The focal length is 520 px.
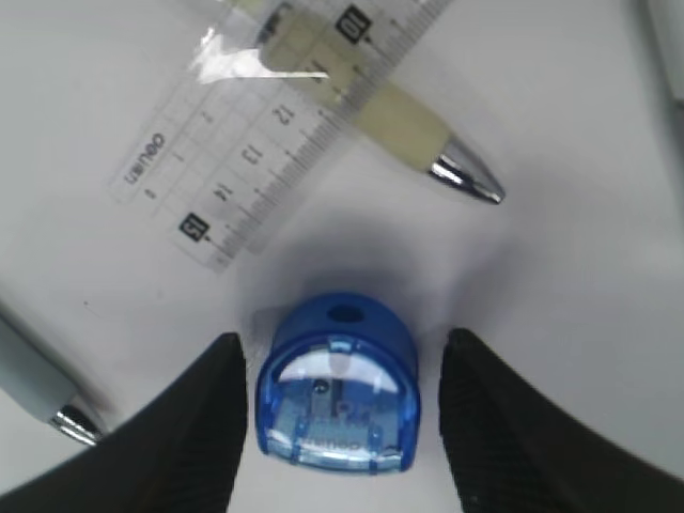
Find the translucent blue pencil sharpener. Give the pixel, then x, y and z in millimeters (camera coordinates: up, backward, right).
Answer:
[339, 388], at (-33, -113, -1)

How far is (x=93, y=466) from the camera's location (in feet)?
0.228

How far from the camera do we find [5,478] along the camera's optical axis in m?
0.159

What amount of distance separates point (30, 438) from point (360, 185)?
4.81 inches

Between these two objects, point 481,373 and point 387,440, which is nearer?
point 481,373

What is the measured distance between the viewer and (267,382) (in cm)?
11.3

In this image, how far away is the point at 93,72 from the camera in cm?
10.9

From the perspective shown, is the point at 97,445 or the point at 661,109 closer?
the point at 97,445

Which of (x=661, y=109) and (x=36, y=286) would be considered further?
(x=36, y=286)

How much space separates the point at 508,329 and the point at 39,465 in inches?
5.49

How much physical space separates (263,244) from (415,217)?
3.5 cm

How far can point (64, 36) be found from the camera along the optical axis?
0.352 ft

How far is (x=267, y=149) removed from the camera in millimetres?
100

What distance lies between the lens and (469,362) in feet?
0.325

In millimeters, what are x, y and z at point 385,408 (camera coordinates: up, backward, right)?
(-37, -114, 9)

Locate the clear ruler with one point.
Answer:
(268, 140)

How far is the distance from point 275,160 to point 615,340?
86 mm

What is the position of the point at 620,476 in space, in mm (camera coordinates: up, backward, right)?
(-30, -66, 34)

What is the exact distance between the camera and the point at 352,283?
0.122m
